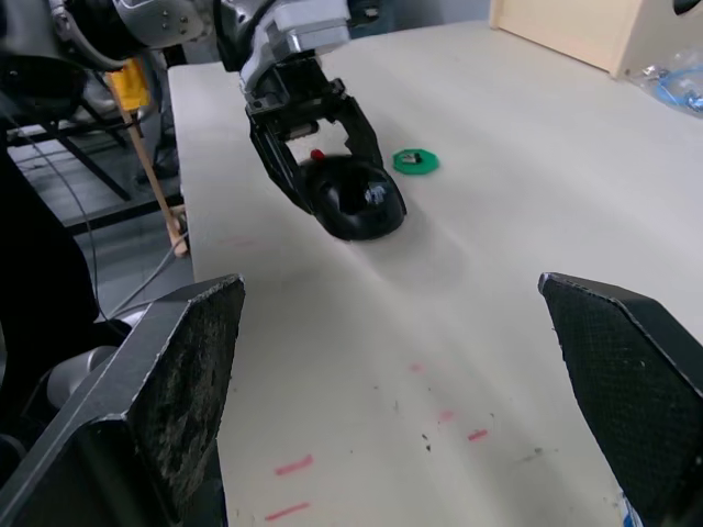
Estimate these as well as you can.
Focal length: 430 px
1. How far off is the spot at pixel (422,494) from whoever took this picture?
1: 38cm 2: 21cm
2: 21cm
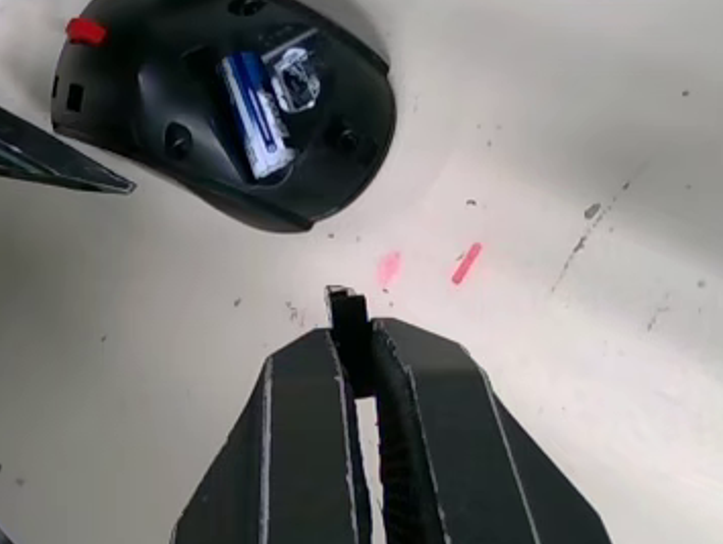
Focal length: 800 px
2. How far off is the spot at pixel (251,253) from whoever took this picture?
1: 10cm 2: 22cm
2: 22cm
